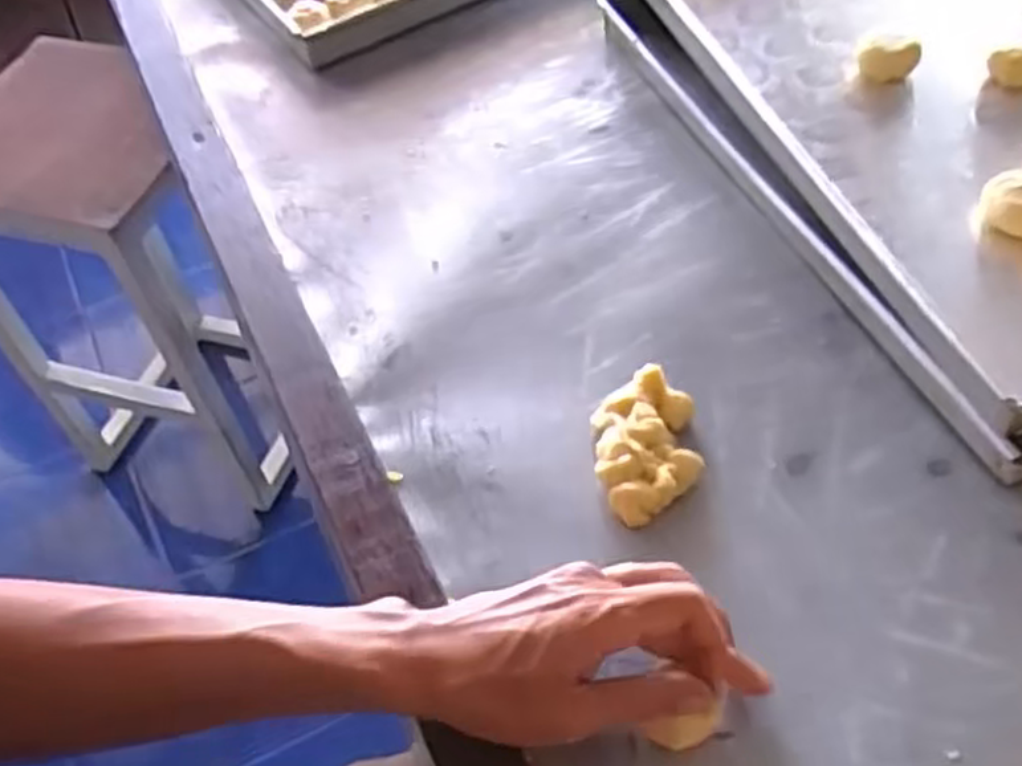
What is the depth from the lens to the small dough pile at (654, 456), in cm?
52.4
